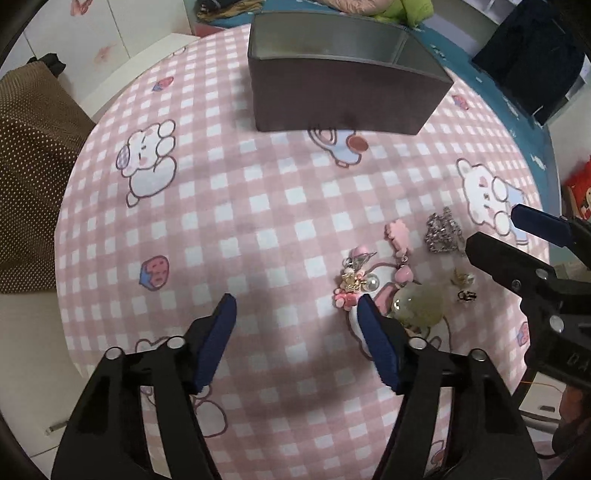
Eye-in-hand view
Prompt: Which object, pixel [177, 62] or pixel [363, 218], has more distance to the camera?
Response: pixel [177, 62]

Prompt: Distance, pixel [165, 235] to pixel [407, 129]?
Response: 206 mm

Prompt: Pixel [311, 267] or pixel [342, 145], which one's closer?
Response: pixel [311, 267]

